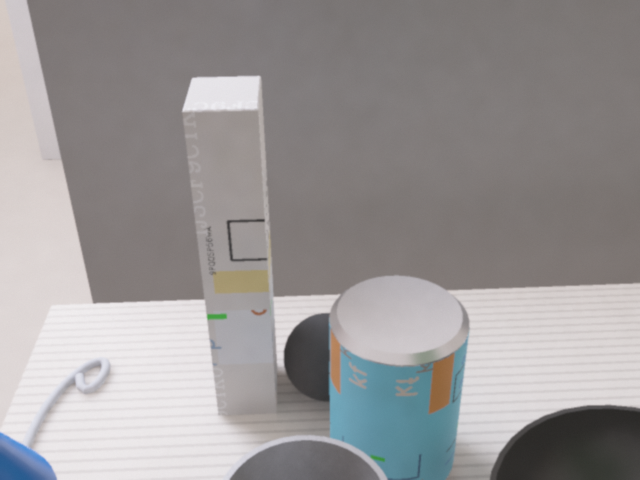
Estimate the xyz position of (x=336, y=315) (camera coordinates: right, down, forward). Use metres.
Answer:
(0.009, 0.040, 0.398)

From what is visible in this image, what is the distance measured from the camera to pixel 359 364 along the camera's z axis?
14.95 inches

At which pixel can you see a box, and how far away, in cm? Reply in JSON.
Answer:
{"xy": [234, 238], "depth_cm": 41.5}

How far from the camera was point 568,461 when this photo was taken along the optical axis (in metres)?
0.425

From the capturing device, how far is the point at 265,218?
41.6cm

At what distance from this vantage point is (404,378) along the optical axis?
0.375 meters

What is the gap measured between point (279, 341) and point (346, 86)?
0.228 metres

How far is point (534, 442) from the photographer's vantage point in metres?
0.416

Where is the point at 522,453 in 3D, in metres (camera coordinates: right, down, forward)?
(0.110, 0.116, 0.411)

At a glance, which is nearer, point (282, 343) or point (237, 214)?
point (237, 214)

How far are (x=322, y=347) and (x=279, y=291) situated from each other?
0.288 m

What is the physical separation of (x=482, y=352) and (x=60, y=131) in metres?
0.395

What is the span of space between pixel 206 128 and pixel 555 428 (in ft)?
0.823

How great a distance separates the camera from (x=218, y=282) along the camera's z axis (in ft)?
1.412

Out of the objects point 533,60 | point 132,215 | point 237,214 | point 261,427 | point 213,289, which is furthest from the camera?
point 132,215

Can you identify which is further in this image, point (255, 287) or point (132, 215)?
point (132, 215)

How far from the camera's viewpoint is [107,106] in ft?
2.093

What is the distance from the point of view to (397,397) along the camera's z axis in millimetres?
382
